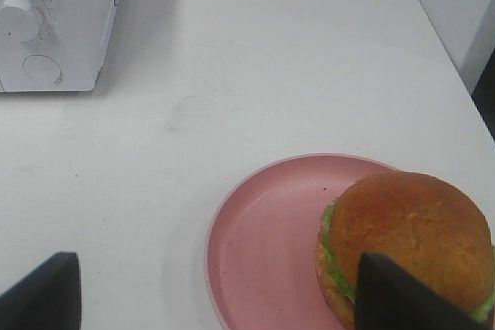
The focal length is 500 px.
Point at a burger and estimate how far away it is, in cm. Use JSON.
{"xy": [408, 246], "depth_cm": 29.3}
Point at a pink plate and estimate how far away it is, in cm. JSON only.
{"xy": [265, 265], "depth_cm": 39.0}
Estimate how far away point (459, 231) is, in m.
0.291
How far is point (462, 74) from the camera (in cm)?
56.5
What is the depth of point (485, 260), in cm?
28.7
